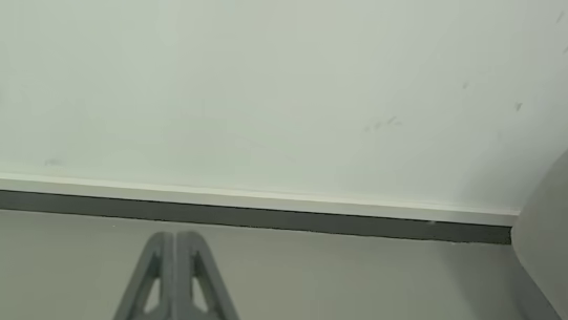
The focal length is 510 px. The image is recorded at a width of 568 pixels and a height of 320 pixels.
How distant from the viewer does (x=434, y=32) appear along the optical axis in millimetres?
739

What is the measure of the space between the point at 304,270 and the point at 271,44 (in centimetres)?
33.7

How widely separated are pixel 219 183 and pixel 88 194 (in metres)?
0.21

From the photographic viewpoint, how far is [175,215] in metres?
0.80

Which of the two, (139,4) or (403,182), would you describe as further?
(403,182)

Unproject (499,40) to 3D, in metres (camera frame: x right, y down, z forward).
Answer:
(0.279, -0.155, 0.764)

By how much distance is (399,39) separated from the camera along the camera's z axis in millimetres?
736

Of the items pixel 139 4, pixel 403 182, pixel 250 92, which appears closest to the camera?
pixel 139 4

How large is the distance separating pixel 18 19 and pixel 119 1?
0.13 metres

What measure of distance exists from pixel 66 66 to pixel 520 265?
0.67 m

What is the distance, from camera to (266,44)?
2.307 ft

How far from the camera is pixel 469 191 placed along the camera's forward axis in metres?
0.88

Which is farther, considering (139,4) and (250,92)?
(250,92)

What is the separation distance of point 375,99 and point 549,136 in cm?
28.2

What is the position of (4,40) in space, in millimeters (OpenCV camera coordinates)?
(-362, -163, 628)

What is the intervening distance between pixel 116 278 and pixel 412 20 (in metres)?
0.53

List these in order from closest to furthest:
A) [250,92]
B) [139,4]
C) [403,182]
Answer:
[139,4]
[250,92]
[403,182]

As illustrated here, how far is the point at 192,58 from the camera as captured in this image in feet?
2.27

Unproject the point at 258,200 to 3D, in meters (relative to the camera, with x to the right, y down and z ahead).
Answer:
(-0.038, 0.064, 0.807)

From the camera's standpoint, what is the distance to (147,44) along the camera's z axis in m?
0.67

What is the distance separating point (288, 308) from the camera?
71.6 centimetres

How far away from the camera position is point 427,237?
2.989ft
